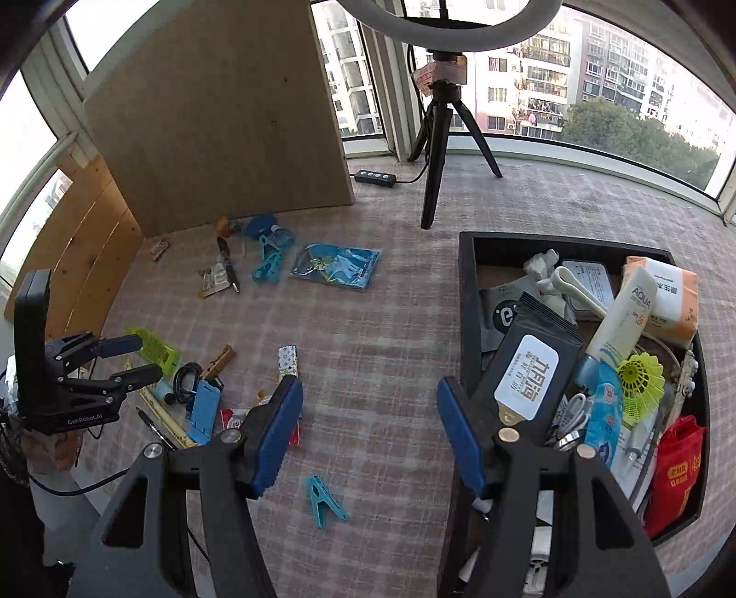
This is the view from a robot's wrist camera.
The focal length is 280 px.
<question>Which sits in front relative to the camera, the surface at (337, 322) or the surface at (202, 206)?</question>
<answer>the surface at (337, 322)</answer>
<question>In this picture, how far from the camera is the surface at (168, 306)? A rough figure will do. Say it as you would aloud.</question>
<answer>sixteen inches</answer>
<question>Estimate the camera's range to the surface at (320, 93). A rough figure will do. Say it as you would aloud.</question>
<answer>eleven inches</answer>
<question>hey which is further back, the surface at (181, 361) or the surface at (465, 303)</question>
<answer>the surface at (181, 361)</answer>
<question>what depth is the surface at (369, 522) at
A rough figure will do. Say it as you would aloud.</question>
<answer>eight inches</answer>
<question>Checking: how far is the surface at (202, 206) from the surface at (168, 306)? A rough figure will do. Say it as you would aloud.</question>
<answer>eight inches</answer>
